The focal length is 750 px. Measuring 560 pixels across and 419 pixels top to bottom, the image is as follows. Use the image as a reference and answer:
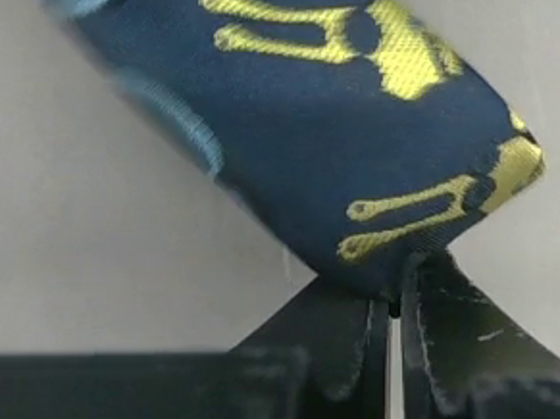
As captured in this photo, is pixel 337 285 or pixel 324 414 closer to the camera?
pixel 324 414

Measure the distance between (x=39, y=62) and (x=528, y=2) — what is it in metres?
0.112

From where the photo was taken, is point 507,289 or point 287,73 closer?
point 287,73

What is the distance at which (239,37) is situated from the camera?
0.094m

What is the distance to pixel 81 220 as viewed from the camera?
7.27 inches

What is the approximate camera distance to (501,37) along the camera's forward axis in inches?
6.47

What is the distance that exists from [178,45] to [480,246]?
10.5 centimetres

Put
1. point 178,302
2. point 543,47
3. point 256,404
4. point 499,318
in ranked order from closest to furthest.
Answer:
point 256,404 → point 499,318 → point 543,47 → point 178,302

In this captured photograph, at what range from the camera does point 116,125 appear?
17.9cm

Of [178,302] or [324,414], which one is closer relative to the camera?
[324,414]

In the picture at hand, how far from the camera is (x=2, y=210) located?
0.186 meters

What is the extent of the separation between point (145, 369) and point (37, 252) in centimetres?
15.9

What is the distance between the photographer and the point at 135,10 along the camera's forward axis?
0.316 ft

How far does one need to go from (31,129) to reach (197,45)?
98mm

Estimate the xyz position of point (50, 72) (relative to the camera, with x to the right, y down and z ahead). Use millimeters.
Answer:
(-51, -32, 177)

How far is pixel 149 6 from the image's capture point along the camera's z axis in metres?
0.096

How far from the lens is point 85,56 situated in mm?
176

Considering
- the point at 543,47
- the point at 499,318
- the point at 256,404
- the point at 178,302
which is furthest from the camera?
the point at 178,302

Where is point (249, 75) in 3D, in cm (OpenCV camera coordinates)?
(-0.4, -1.7, 9.4)

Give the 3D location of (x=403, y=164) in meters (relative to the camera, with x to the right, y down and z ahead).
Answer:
(0.015, -0.006, 0.093)

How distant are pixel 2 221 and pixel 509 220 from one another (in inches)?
4.66

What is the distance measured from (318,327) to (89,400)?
55 millimetres

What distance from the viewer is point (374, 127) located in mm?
93
